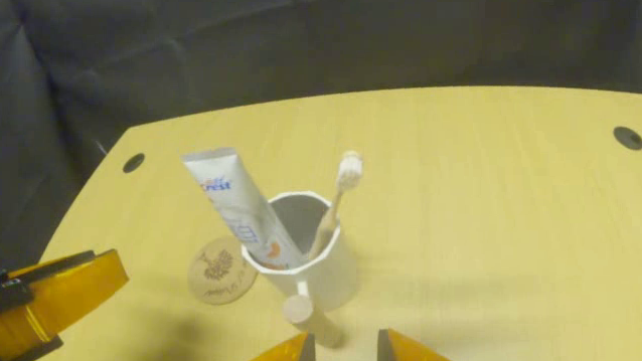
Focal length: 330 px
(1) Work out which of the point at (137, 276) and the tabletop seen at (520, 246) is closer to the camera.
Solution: The nearer one is the tabletop seen at (520, 246).
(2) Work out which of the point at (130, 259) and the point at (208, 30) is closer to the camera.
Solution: The nearer one is the point at (130, 259).
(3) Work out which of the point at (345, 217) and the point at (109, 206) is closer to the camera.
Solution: The nearer one is the point at (345, 217).
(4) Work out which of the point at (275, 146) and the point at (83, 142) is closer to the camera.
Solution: The nearer one is the point at (275, 146).
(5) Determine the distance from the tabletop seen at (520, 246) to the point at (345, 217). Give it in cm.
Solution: They're about 20 cm apart.
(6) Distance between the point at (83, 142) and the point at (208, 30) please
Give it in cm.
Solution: Estimated: 50 cm.
